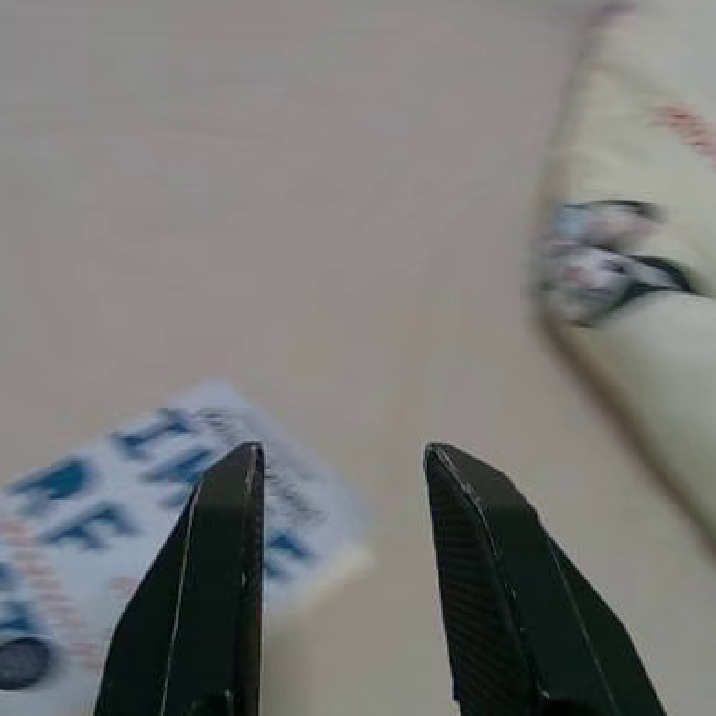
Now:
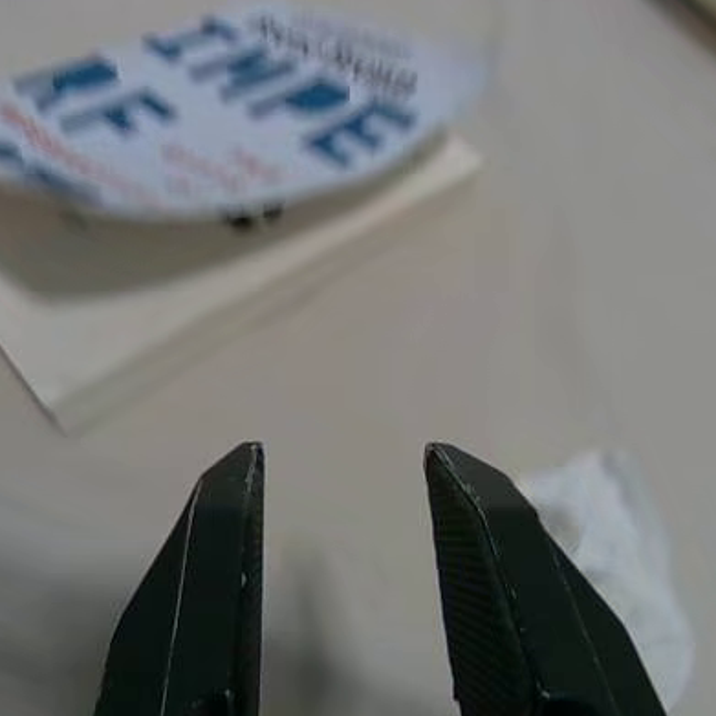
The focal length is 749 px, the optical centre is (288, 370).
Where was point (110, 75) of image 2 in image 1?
[84, 477]
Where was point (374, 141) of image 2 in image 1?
[274, 571]
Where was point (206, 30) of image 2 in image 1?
[161, 418]
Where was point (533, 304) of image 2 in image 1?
[397, 691]
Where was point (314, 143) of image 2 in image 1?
hidden
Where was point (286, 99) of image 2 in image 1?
hidden
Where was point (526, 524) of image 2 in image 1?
on the gripper
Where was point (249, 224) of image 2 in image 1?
hidden
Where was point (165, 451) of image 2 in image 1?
out of view
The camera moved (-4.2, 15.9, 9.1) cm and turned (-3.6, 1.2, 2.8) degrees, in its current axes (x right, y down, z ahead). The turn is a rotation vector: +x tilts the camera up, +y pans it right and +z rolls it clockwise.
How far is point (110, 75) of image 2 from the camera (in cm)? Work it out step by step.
Same point in image 1: (84, 477)
Lens distortion: small
With the camera's turn undone = (84, 477) rotated by (3.6, -1.2, -2.8) degrees = (73, 440)
Parallax in y = 440 - 75 = 365 px
Pixels from centre = 440 - 370 = 70 px
Depth = (focal length * move down - pixels from centre * move ahead) / parallax = (749 * 15.9 - 70 * 9.1) / 365 = (11909.1 - 637) / 365 = 11272.1 / 365 = 30.9 cm
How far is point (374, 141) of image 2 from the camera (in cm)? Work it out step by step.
Same point in image 1: (274, 571)
Lens distortion: small
With the camera's turn undone = (274, 571) rotated by (3.6, -1.2, -2.8) degrees = (267, 522)
Parallax in y = 522 - 141 = 381 px
Pixels from centre = 522 - 370 = 152 px
Depth = (focal length * move down - pixels from centre * move ahead) / parallax = (749 * 15.9 - 152 * 9.1) / 381 = (11909.1 - 1383.2) / 381 = 10525.9 / 381 = 27.6 cm
